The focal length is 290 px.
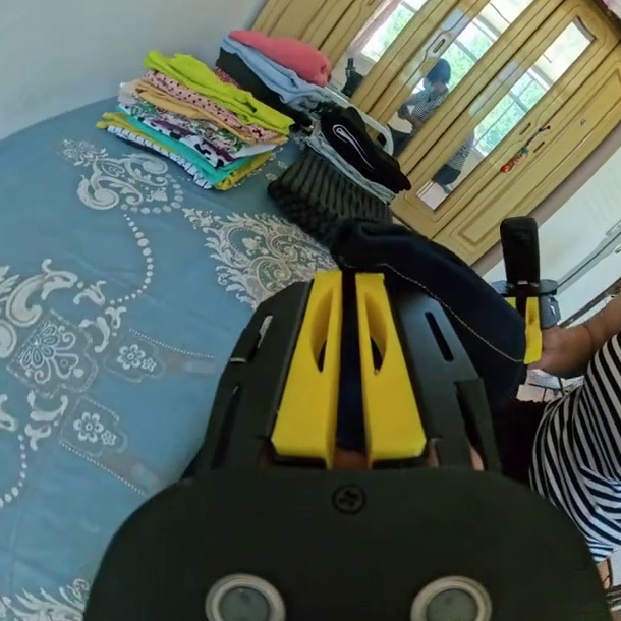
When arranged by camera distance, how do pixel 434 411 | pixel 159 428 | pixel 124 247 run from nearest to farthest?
pixel 434 411 < pixel 159 428 < pixel 124 247

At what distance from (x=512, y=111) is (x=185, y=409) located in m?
2.03

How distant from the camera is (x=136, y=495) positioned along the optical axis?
315mm

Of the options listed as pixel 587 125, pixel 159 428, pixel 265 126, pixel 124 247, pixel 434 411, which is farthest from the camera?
pixel 587 125

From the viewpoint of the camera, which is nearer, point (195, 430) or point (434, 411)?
point (434, 411)

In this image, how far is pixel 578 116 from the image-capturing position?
957 millimetres

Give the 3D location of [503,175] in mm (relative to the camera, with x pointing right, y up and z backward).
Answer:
(1228, 862, -1429)

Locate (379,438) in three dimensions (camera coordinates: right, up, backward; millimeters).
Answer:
(16, -32, -65)

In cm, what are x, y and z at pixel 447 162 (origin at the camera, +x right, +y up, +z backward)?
(84.7, 93.3, -150.5)

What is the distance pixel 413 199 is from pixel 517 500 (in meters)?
1.94

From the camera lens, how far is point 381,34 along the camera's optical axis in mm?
1029

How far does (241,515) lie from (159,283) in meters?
0.56

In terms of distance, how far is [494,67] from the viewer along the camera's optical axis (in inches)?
38.60

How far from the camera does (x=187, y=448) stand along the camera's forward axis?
39.4cm

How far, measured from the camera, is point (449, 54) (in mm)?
1017

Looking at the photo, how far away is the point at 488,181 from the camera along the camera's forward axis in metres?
1.49

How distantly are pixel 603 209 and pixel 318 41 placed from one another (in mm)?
2224

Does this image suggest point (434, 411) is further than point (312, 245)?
No

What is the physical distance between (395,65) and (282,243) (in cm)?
128.1

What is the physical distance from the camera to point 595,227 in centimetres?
137.7

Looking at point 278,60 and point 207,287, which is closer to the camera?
point 207,287

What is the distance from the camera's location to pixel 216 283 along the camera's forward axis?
593mm

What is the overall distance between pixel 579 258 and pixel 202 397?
103.44 inches
